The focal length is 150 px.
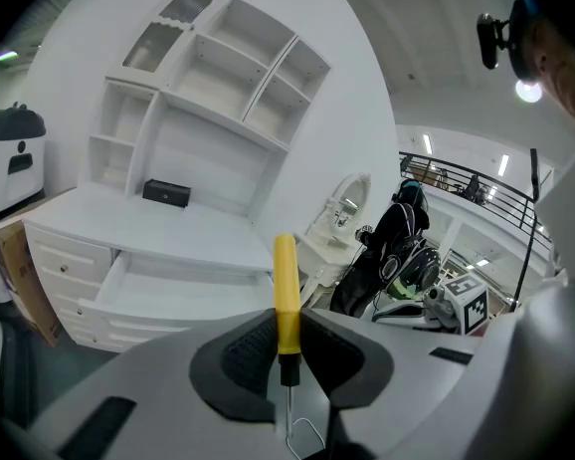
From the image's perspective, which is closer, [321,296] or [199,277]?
[199,277]

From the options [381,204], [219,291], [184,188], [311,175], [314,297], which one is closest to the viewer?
[219,291]

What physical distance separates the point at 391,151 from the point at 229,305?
2.203 m

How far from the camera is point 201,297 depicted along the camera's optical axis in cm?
45.3

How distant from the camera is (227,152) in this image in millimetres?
837

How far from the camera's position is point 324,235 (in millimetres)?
1397

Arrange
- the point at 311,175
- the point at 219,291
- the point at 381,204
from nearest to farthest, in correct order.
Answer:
the point at 219,291
the point at 311,175
the point at 381,204

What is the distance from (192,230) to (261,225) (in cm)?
60.4

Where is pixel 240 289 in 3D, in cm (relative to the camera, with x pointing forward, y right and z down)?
(58.3, -19.7, 24.6)

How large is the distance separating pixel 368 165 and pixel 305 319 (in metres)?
1.748

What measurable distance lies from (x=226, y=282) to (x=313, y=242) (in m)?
0.907

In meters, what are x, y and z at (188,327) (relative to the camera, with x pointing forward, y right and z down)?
(0.271, -0.230, 0.222)

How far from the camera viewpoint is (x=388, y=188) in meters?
1.801

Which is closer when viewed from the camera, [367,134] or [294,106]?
[294,106]

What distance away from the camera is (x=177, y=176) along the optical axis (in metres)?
0.747

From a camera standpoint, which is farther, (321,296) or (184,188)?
(321,296)

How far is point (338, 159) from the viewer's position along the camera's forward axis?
1214mm

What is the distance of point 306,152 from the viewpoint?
1.049 metres

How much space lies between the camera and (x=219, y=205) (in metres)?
0.939

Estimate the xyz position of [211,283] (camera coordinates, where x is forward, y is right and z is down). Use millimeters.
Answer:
(532, -299, 207)

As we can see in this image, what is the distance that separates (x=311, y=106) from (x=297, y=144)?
0.300 meters

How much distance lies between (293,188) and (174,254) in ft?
3.057

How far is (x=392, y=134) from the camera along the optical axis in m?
1.409
